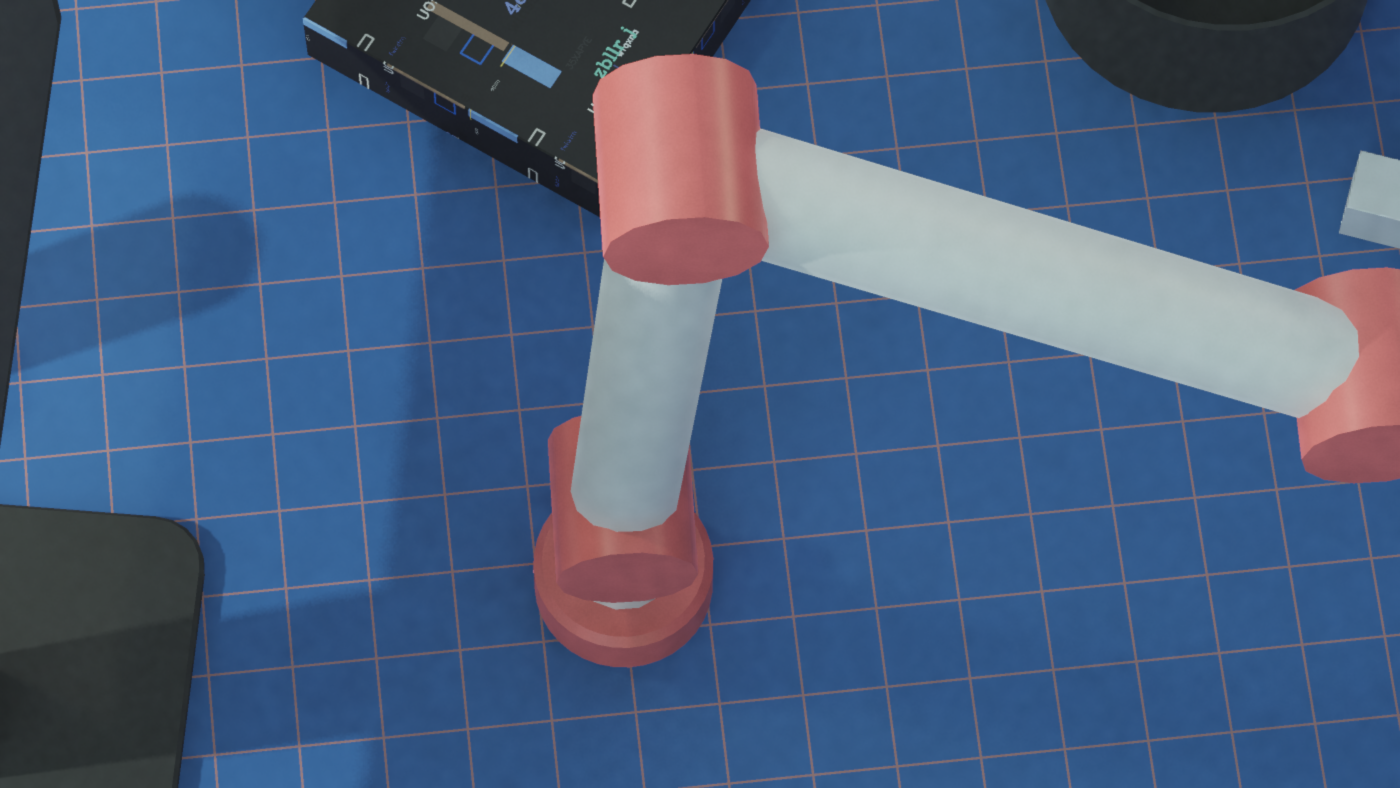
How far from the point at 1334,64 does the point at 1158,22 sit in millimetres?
133

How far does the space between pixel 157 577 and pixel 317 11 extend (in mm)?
291

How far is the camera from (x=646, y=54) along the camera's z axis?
2474 mm

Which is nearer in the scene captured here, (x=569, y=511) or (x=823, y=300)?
(x=569, y=511)

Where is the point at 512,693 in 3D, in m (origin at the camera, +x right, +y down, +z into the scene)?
(-0.088, 0.140, 2.393)

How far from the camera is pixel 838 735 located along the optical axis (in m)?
2.386

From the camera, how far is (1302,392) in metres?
2.070

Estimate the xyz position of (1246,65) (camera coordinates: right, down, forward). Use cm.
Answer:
(26.3, -15.8, 246.1)

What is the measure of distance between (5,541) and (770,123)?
425 millimetres

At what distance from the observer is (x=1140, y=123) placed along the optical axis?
2508 mm

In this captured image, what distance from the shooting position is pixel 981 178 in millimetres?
2496

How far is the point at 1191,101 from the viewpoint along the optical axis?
2.500m

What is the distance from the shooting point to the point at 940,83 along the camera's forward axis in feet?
8.254

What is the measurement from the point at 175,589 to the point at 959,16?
1.588ft

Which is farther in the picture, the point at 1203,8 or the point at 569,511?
the point at 1203,8

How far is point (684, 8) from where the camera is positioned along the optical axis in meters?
2.484

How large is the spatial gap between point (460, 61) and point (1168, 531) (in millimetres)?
409

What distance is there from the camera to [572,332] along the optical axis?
2.463m

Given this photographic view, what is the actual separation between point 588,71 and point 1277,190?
13.42 inches

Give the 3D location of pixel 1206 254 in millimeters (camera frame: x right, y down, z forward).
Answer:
(246, -68, 2482)
